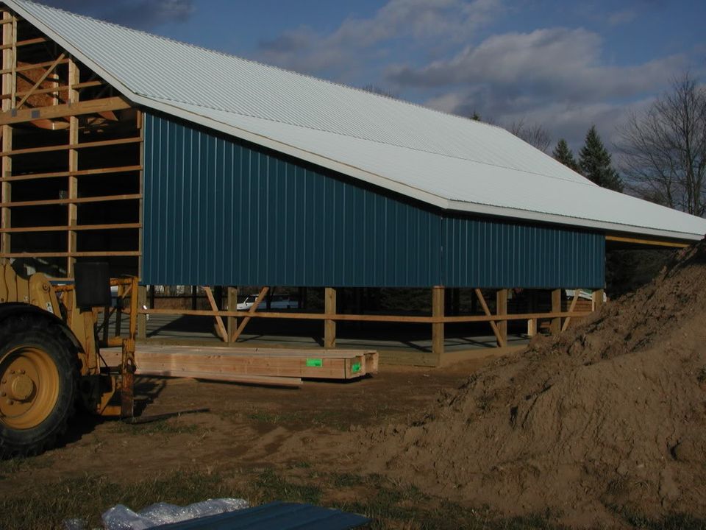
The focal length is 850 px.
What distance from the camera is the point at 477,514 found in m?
7.27

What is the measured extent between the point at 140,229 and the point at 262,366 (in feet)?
20.9

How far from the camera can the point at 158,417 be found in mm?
11883

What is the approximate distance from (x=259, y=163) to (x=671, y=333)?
13.1 meters

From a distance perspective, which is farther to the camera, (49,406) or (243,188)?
(243,188)

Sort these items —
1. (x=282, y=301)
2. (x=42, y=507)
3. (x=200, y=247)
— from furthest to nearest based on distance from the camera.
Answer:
(x=282, y=301)
(x=200, y=247)
(x=42, y=507)

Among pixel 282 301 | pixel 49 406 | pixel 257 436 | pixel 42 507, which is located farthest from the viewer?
pixel 282 301

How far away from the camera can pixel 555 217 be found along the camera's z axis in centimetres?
2145

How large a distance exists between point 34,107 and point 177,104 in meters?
4.93

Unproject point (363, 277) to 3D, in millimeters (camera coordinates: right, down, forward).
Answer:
(245, 279, 19438)

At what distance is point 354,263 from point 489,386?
31.7 ft

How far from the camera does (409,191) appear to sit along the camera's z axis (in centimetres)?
1823

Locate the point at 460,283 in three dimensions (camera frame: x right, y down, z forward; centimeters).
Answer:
(245, 41, 1925)

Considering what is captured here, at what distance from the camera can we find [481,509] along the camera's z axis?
296 inches

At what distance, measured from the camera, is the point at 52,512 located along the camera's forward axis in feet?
23.0

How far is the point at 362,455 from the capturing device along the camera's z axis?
977cm

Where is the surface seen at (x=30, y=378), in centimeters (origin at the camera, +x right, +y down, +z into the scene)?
(-363, 128, 954)

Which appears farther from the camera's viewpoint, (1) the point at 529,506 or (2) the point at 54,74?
(2) the point at 54,74

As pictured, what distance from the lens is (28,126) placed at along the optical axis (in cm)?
2352

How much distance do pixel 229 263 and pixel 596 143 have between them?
133ft

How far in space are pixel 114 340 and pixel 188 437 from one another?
5.32 feet

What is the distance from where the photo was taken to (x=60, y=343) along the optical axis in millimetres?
9711

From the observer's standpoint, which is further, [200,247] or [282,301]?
[282,301]
